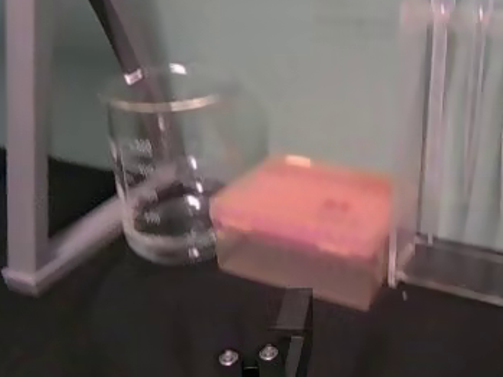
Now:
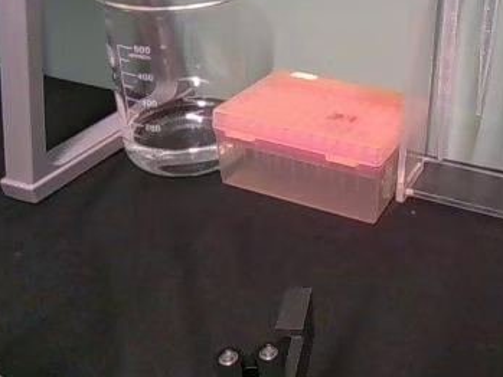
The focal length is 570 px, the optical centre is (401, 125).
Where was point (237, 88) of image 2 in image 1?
[233, 173]
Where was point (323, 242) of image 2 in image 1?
[317, 331]
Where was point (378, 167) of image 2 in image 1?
[369, 255]
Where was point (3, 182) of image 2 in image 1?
[6, 275]
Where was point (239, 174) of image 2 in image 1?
[236, 260]
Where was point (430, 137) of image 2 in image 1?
[421, 218]
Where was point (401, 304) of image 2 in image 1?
out of view
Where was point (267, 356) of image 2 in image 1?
on the gripper
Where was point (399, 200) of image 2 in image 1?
[391, 285]
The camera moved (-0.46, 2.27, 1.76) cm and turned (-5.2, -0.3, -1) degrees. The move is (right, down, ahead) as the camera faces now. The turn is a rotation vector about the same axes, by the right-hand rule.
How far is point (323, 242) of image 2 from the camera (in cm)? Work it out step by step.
Match in image 1: (317, 331)
Lens distortion: small
With the camera's turn undone = (317, 331) rotated by (5.2, 0.3, 1) degrees = (319, 273)
Disparity in y = 273 - 242 = 31 px
Pixels from centre = 273 - 125 = 148 px
Depth = (focal length × move down - pixels from centre × move ahead) / disparity = (570 × 2.27 - 148 × 1.76) / 31 = (1293.9 - 260.48) / 31 = 1033.42 / 31 = 33.3 cm
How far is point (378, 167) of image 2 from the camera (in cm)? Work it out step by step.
Match in image 1: (369, 255)
Lens distortion: small
With the camera's turn undone = (369, 255) rotated by (5.2, 0.3, 1) degrees = (371, 201)
Disparity in y = 201 - 167 = 34 px
Pixels from centre = 201 - 125 = 76 px
Depth = (focal length × move down - pixels from centre × move ahead) / disparity = (570 × 2.27 - 76 × 1.76) / 34 = (1293.9 - 133.76) / 34 = 1160.14 / 34 = 34.1 cm
